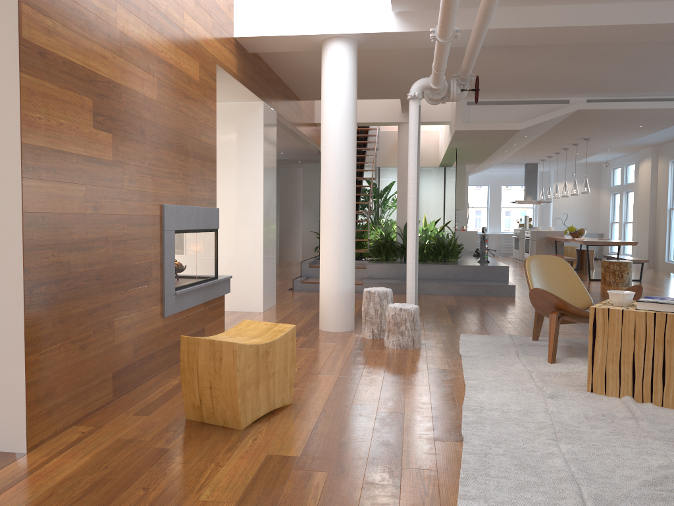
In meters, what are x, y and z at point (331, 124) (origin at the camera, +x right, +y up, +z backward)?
(-0.05, 1.15, -5.20)

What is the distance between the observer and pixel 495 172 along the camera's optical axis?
694 inches

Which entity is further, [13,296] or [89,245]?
[89,245]

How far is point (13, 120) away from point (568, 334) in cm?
466

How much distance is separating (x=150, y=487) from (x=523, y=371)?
2.56 metres

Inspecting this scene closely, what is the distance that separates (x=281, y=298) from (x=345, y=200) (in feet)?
8.77

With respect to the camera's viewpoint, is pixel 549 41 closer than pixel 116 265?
No

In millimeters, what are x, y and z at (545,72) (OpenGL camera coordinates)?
(2357, 2044, -6605)

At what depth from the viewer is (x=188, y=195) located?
4213 millimetres

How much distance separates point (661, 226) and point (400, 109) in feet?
23.2

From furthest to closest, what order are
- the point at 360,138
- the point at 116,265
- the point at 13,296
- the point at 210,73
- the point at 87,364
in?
the point at 360,138 → the point at 210,73 → the point at 116,265 → the point at 87,364 → the point at 13,296

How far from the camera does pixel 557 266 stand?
484cm

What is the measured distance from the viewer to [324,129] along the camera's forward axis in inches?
207

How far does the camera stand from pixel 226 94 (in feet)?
19.4

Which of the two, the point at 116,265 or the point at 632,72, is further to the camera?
the point at 632,72

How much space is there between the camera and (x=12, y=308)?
246cm

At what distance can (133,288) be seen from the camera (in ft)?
11.2

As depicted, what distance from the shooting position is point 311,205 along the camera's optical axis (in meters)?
13.8

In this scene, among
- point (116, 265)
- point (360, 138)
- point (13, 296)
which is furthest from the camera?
point (360, 138)

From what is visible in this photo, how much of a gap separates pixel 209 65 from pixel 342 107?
1.22 m

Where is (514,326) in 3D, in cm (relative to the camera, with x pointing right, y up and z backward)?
(172, -71, -566)

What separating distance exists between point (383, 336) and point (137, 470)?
114 inches

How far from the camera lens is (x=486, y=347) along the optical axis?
467 cm
